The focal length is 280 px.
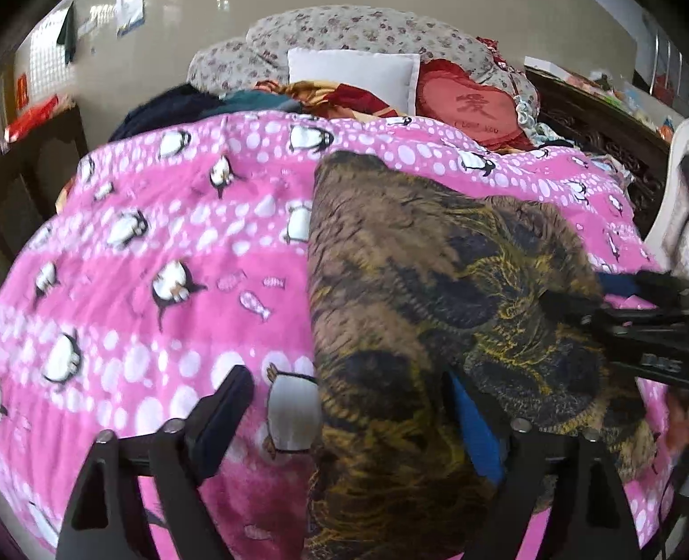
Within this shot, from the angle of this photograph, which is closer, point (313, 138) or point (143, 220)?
point (143, 220)

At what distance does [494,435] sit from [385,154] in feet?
0.886

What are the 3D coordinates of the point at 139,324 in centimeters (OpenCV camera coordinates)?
(-13.2, 2.7, 13.8)

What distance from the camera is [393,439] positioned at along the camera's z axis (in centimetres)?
7.4

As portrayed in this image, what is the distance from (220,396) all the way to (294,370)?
47mm

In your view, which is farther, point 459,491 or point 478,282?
point 478,282

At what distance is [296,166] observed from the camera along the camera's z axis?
0.845 ft

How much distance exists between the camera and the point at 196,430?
2.61 inches

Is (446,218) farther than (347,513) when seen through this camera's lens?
Yes

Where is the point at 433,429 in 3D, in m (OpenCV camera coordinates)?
(0.031, 0.052, 0.082)

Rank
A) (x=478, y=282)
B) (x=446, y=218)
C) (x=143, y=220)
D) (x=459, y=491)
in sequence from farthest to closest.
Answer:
(x=143, y=220)
(x=446, y=218)
(x=478, y=282)
(x=459, y=491)

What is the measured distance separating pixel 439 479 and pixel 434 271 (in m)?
0.092

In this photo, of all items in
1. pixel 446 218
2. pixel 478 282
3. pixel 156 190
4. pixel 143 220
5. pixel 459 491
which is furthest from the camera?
pixel 156 190

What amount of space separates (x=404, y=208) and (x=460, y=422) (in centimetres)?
11.9

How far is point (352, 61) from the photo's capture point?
24.61 inches

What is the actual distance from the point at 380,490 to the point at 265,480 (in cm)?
5.5

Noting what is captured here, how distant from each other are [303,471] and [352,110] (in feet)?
2.321

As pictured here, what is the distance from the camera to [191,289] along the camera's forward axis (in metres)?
0.157

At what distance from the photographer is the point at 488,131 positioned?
0.642 m

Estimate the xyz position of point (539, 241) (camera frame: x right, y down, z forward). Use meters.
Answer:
(0.140, -0.029, 0.159)

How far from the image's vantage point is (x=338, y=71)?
630mm

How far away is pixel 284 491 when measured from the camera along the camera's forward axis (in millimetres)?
91

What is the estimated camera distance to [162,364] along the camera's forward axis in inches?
4.84
